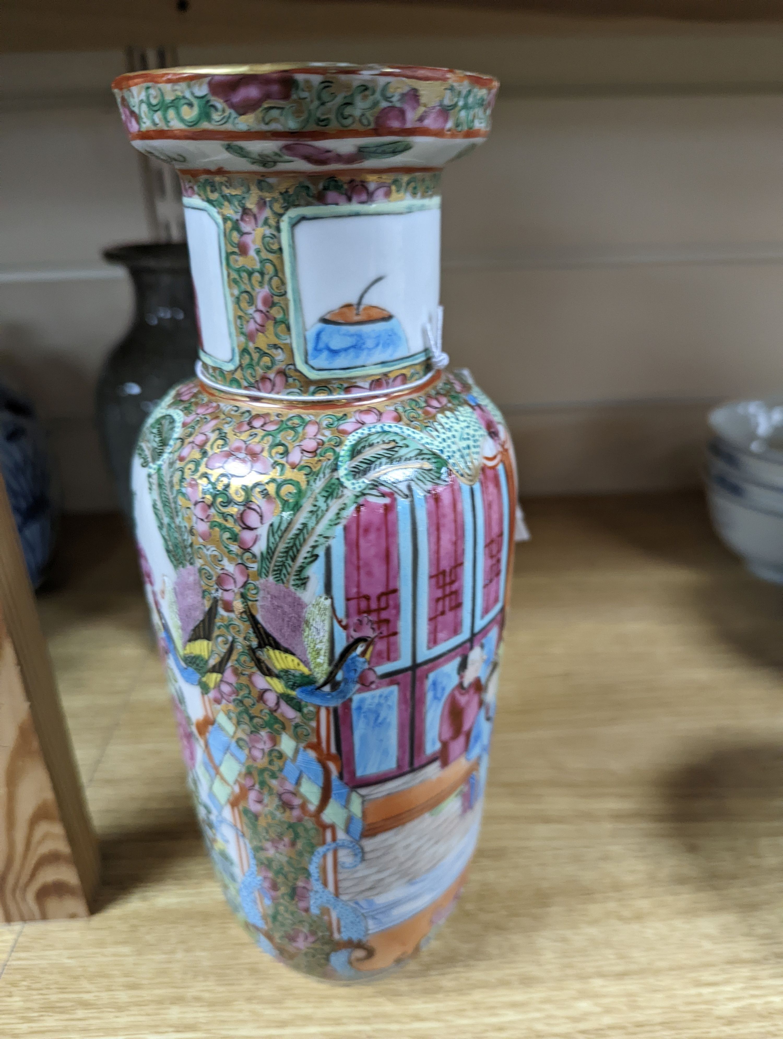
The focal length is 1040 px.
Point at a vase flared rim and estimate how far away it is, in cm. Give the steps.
Location: (305, 67)
Endpoints: (114, 80), (492, 77)
Span in the image = sqrt((492 - 114)^2 + (80 - 77)^2) = 378 px
Actual span: about 9.4 cm
Depth = focal length * actual span / span in the image = 1040 * 9.4 / 378 = 25.9 cm
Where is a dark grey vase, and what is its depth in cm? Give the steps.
Location: (146, 352)
Endpoints: (127, 519), (171, 242)
Span in the image = sqrt((171 - 127)^2 + (519 - 242)^2) = 280 px
Actual span: about 12.7 cm
Depth = focal length * actual span / span in the image = 1040 * 12.7 / 280 = 47.2 cm
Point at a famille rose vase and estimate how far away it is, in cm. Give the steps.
Location: (326, 501)
Endpoints: (301, 71), (350, 974)
Span in the image = sqrt((350 - 301)^2 + (974 - 71)^2) = 904 px
Actual span: about 25.9 cm
Depth = focal length * actual span / span in the image = 1040 * 25.9 / 904 = 29.8 cm
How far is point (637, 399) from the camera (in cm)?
67.0
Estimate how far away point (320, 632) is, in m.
0.292
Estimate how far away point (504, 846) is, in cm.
41.4
